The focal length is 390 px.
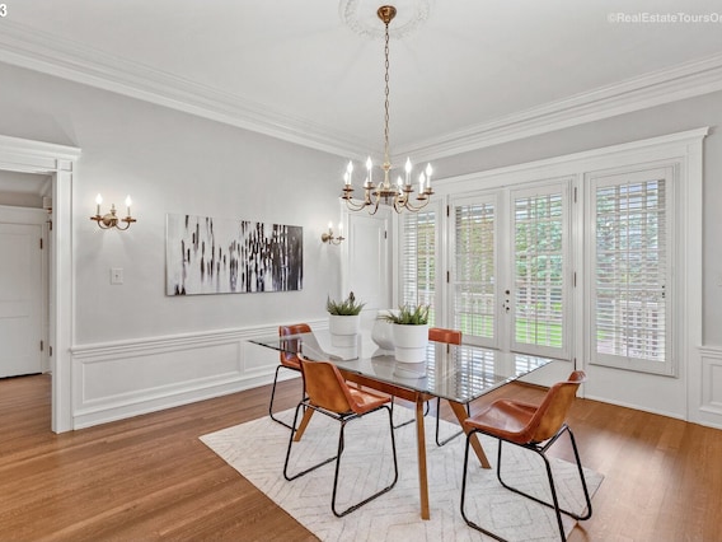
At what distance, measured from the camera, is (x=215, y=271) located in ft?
12.8

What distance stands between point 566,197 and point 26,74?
4.77m

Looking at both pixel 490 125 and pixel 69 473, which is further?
pixel 490 125

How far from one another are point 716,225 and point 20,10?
208 inches

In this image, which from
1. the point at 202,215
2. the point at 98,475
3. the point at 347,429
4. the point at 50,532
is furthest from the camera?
the point at 202,215

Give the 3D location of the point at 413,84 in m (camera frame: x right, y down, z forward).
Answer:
(0.47, -1.67, 3.53)

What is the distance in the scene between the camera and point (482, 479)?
95.5 inches

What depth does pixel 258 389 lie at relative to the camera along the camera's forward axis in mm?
4134

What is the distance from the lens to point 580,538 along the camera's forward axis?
1911 mm

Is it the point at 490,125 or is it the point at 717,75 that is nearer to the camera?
the point at 717,75

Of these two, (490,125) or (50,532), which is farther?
(490,125)

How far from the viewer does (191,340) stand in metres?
3.75

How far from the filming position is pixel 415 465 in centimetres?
258

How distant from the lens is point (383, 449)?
110 inches

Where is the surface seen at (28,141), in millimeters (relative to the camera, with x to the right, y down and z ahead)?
(-2447, -950, 2866)

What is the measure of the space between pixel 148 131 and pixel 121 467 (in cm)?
270

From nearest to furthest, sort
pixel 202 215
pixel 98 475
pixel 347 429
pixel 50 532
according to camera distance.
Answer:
pixel 50 532 < pixel 98 475 < pixel 347 429 < pixel 202 215

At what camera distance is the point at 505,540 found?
1881 mm

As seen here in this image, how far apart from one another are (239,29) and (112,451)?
10.1 feet

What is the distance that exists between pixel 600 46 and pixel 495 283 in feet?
7.92

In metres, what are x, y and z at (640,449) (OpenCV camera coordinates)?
(1.99, 1.27, 2.83)

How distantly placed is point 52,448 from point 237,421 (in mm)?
1270

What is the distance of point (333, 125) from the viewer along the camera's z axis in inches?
178
